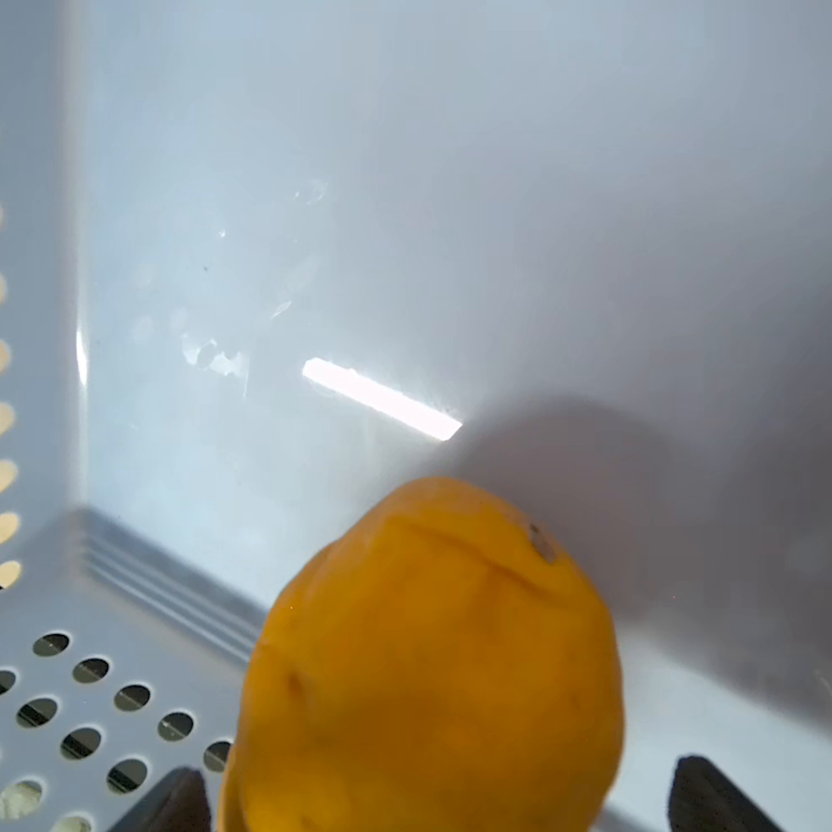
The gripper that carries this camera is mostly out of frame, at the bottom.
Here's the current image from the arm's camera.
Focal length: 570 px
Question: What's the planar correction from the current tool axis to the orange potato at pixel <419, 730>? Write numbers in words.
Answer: left zero centimetres and up two centimetres

